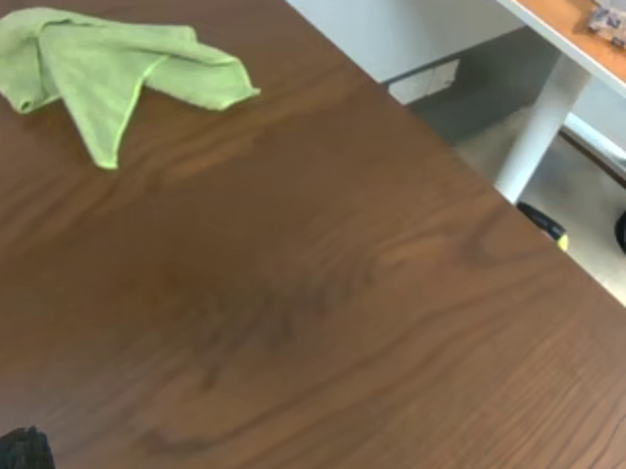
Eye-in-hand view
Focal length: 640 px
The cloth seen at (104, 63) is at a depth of 23.4in.
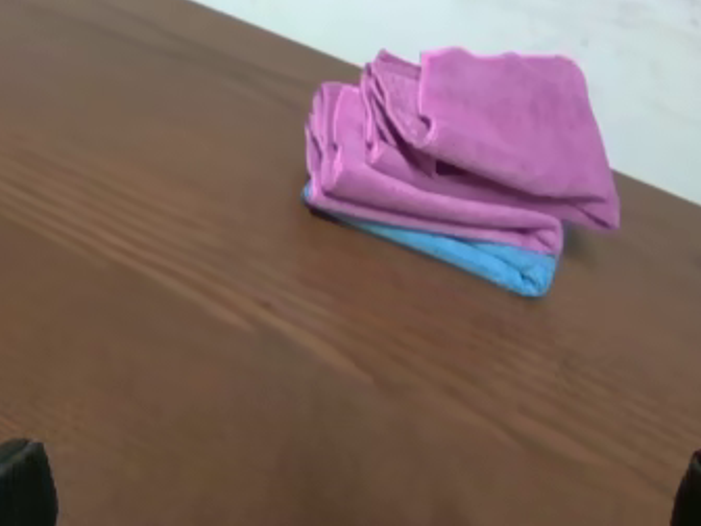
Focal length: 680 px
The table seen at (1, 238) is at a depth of 12.7in.
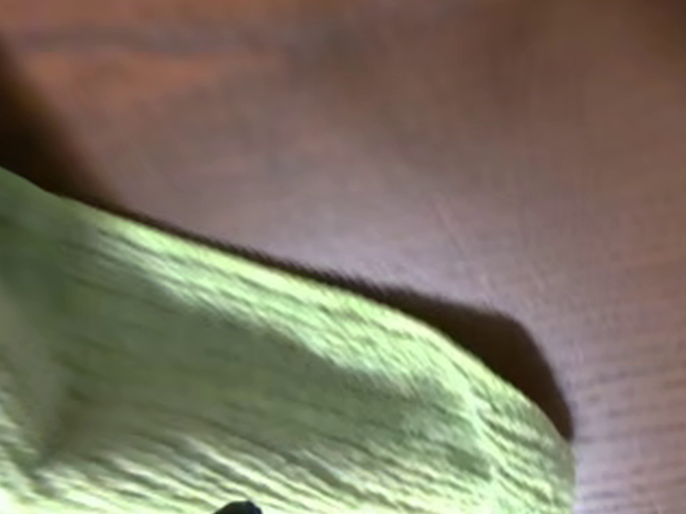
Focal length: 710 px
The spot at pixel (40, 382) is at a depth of 6.4in.
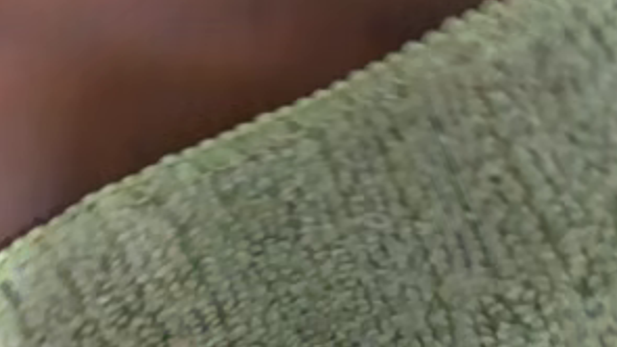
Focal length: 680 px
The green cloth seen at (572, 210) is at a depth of 3.5in.
